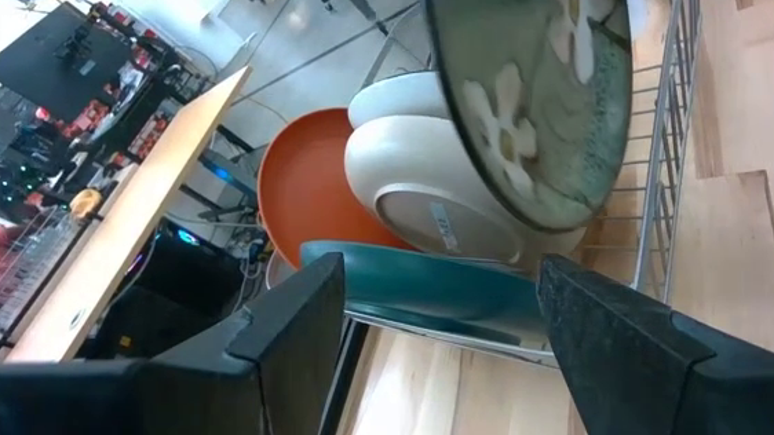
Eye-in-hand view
How far across, left or right, is the white bowl at x=405, y=182 from the jaws? [m] Return JSON. Use signs: + is right.
=> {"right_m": -0.008}
What forward advance puts the fingertips level with the white bowl at x=405, y=182? [m] Return JSON.
=> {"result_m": 0.173}
